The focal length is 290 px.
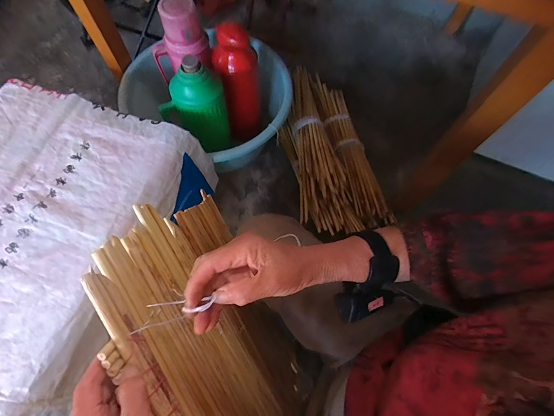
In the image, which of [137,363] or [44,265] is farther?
[44,265]

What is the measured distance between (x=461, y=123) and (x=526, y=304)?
3.207 ft

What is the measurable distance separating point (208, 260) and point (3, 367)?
447mm

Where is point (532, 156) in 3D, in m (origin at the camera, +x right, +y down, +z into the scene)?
(0.654, -0.132, 0.736)

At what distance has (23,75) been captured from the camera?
102.5 centimetres

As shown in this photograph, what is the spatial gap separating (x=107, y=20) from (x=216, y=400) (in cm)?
83.3

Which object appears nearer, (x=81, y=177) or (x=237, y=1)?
(x=81, y=177)

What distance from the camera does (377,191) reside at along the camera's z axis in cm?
78.5

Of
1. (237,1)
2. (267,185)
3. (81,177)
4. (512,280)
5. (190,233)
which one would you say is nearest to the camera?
(512,280)

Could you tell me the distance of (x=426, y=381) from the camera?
26.3cm

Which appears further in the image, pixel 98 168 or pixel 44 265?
pixel 98 168

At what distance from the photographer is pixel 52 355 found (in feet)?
1.488

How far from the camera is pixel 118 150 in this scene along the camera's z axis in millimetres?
589

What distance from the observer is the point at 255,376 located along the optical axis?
46.5cm

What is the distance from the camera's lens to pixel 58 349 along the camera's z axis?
45.9 centimetres

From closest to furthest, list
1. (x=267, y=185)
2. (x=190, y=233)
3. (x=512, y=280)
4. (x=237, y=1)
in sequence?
1. (x=512, y=280)
2. (x=190, y=233)
3. (x=267, y=185)
4. (x=237, y=1)

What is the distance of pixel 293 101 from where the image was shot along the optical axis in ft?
2.918

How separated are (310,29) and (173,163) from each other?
0.906m

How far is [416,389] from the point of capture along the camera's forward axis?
268mm

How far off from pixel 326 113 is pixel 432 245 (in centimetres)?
69.0

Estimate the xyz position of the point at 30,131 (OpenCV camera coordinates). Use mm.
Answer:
(-511, -159, 595)

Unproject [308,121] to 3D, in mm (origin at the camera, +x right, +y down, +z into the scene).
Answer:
(93, -253, 843)

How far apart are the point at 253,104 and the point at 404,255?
2.115ft
